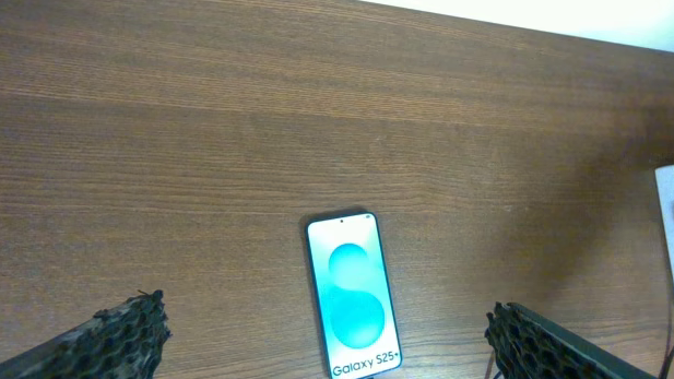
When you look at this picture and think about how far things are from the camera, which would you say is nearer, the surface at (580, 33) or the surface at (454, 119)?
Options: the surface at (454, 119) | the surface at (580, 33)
the surface at (454, 119)
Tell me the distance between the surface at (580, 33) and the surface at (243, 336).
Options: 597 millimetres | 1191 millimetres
597 millimetres
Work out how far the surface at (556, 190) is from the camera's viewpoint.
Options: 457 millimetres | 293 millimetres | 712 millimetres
457 millimetres
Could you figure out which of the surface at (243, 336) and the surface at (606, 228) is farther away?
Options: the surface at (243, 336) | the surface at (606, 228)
the surface at (606, 228)
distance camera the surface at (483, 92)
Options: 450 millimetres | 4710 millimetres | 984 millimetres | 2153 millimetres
450 millimetres
